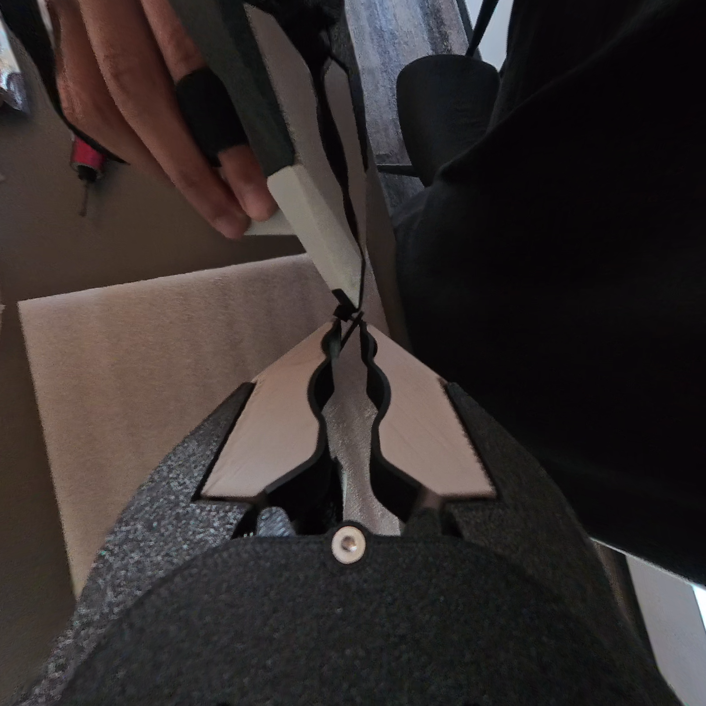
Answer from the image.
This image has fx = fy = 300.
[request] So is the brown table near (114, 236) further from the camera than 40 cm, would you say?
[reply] No.
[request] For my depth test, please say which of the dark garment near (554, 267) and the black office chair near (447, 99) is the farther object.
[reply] The black office chair.
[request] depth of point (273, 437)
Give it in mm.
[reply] Approx. 76 mm.
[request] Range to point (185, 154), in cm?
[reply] Approx. 10.9 cm.
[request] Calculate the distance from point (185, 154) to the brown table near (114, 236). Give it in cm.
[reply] Approx. 19.5 cm.
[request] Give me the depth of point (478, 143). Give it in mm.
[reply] Approx. 205 mm.
